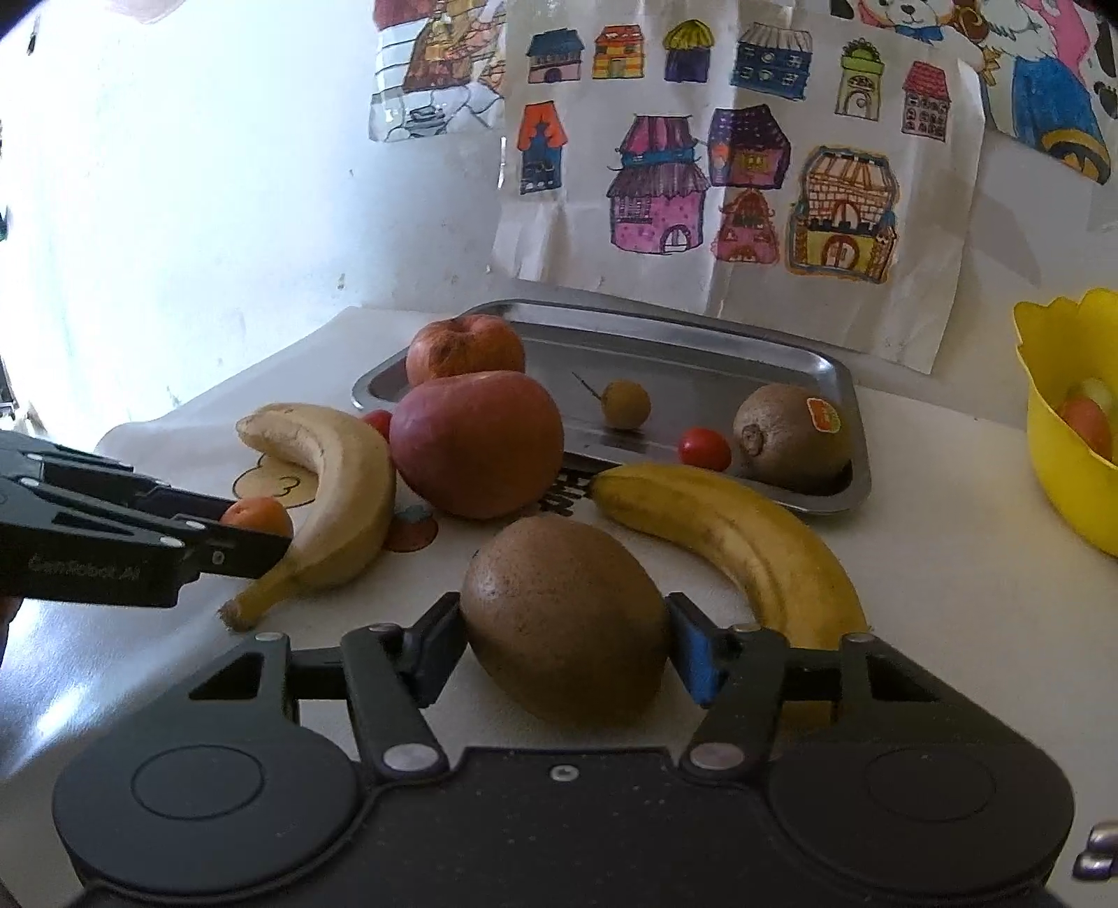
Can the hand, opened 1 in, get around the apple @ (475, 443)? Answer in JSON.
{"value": false}
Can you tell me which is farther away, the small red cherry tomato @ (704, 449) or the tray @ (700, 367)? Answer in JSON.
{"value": "tray"}
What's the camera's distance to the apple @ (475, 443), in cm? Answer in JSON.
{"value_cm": 19.5}
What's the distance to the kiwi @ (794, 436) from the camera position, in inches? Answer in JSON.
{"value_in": 8.8}
